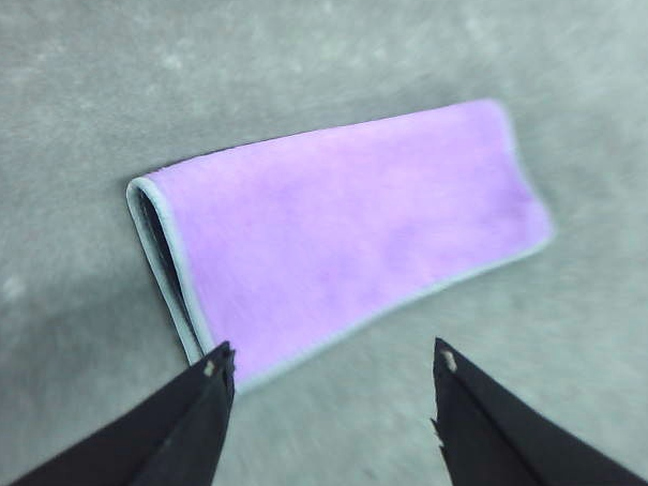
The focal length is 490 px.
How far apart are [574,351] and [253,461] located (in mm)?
231

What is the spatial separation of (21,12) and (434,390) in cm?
30.0

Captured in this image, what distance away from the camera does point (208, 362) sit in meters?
0.11

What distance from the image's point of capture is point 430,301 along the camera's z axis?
0.30 metres

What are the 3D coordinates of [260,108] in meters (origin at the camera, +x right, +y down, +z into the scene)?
(-0.038, -0.081, 0.293)

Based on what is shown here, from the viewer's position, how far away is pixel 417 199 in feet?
1.02

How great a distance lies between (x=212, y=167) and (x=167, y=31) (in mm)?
98

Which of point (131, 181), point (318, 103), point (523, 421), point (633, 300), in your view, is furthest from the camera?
point (633, 300)

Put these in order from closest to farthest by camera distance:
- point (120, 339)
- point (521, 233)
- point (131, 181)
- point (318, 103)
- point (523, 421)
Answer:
point (523, 421) < point (120, 339) < point (131, 181) < point (318, 103) < point (521, 233)

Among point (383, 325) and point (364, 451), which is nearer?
point (364, 451)

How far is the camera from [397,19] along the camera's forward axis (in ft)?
1.20

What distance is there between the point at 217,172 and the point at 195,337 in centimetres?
8.2

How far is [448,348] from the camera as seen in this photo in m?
0.12

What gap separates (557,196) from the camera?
378 mm

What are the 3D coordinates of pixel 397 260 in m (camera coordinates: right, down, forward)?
(0.045, 0.011, 0.292)

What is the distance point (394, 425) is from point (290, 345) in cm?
7.5

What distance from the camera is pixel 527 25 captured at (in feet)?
1.42

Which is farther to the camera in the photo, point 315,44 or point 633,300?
point 633,300

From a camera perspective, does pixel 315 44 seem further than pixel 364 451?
Yes

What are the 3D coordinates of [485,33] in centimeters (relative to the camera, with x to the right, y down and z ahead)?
(13.5, -17.5, 40.5)

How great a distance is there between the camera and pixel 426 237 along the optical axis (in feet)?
1.01

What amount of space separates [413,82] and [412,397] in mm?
219

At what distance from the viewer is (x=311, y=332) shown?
25.4 centimetres
